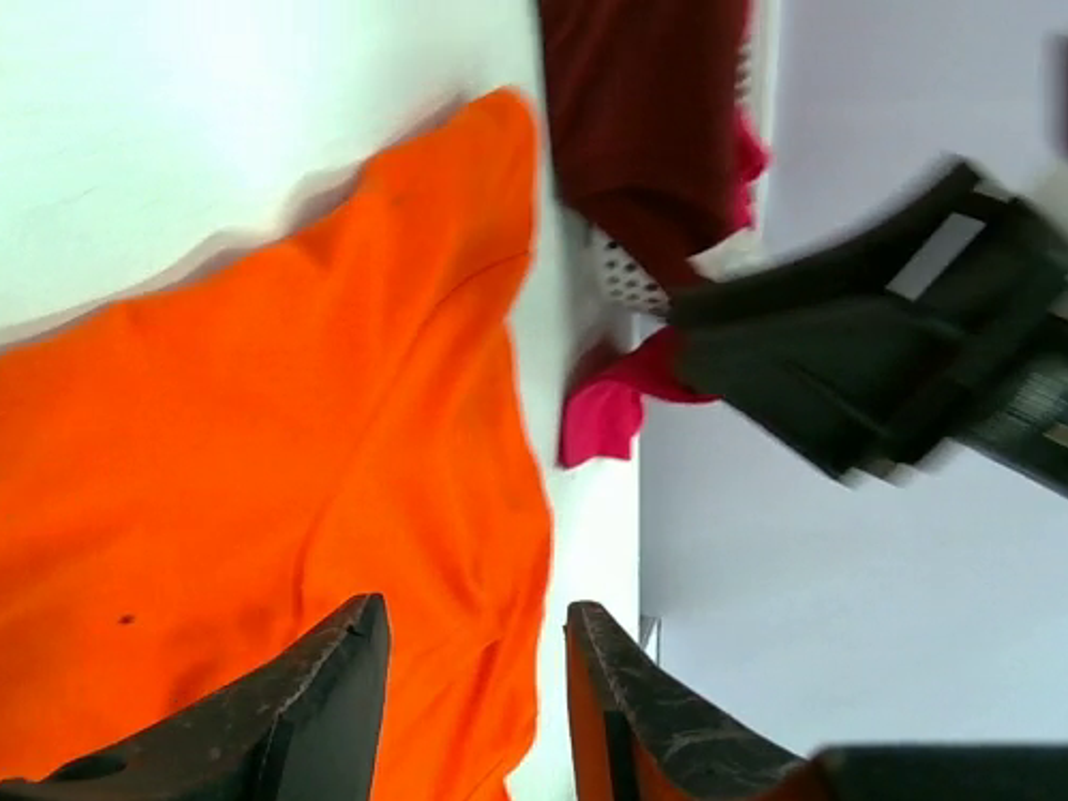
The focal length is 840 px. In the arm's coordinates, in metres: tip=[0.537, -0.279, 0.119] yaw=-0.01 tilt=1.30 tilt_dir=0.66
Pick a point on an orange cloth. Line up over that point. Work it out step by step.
Orange cloth: pixel (108, 519)
Spot straight below the gripper: (101, 568)
Error right in the picture ~ 0.002 m
Error up in the picture ~ 0.011 m
Picture right, in the arm's axes = (cos(yaw), sin(yaw)) = (cos(-0.01), sin(-0.01)) = (1.000, -0.010)
Picture up, in the arm's axes = (-sin(yaw), cos(yaw)) = (0.010, 1.000)
Move = error right * picture right + error up * picture up = 0.002 * (1.000, -0.010) + 0.011 * (0.010, 1.000) = (0.002, 0.011) m
Goal = tip + move = (0.537, -0.279) + (0.002, 0.011) = (0.539, -0.268) m
Distance to move = sqrt(0.002**2 + 0.011**2) = 0.011 m
Lined up already (within 0.02 m)? 0.011 < 0.02, so yes
